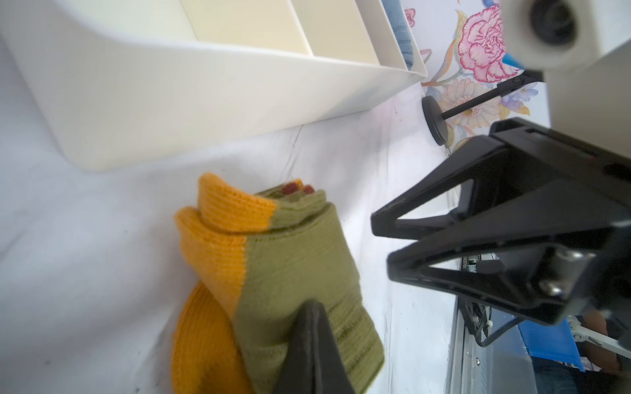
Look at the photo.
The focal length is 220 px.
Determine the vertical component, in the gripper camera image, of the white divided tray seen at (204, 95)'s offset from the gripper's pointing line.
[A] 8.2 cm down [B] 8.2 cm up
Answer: B
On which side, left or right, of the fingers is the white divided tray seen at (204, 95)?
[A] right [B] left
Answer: B
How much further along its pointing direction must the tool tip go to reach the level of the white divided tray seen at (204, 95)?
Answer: 1.1 cm
